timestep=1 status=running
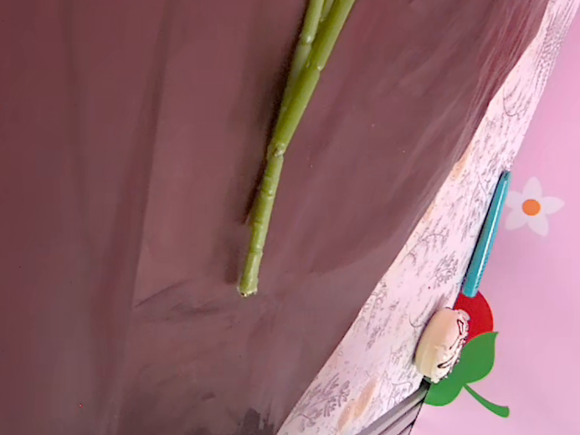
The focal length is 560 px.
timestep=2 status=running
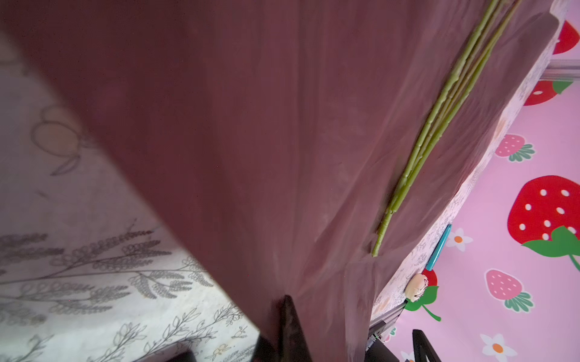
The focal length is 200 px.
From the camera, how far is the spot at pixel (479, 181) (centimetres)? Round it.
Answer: about 61cm
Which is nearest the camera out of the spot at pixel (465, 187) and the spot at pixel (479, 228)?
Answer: the spot at pixel (465, 187)
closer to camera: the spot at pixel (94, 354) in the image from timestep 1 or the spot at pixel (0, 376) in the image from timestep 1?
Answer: the spot at pixel (0, 376) in the image from timestep 1
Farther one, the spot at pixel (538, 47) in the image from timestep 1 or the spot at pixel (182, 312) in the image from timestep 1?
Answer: the spot at pixel (538, 47) in the image from timestep 1
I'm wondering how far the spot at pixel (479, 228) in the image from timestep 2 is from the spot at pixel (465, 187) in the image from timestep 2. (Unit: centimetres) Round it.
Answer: about 19cm
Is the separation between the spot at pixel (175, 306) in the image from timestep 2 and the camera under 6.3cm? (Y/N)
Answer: N
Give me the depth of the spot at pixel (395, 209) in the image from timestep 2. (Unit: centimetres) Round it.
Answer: about 20cm
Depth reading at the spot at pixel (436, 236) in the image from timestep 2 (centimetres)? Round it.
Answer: about 52cm
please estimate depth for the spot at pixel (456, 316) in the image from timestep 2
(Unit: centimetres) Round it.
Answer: about 57cm
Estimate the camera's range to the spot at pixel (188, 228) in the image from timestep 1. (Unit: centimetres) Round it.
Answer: about 18cm
